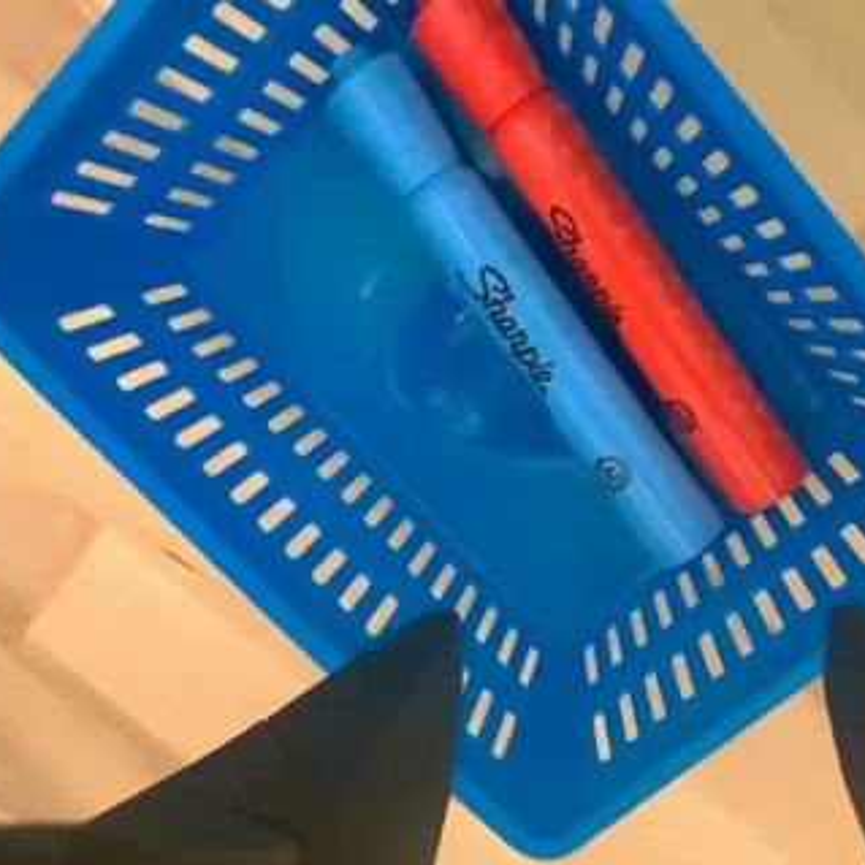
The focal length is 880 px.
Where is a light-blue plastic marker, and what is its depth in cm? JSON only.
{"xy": [383, 109], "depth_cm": 16.6}
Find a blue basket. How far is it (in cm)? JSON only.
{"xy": [177, 253], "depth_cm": 18.7}
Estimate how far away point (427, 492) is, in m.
0.205
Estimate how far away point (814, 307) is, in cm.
16.0
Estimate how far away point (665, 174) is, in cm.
17.5
